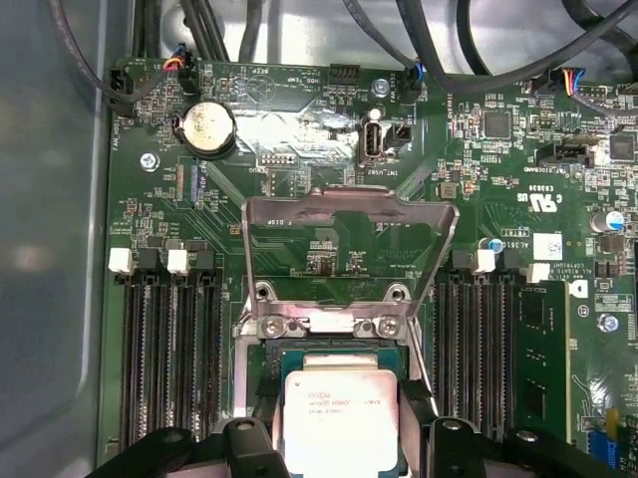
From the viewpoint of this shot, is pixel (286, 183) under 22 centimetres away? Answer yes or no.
Yes.
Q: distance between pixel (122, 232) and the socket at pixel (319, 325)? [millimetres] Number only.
88
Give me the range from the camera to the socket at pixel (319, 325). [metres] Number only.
0.16
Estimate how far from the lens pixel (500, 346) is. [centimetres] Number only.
16
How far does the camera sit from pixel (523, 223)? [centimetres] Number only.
17
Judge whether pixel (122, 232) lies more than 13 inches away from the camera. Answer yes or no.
No.
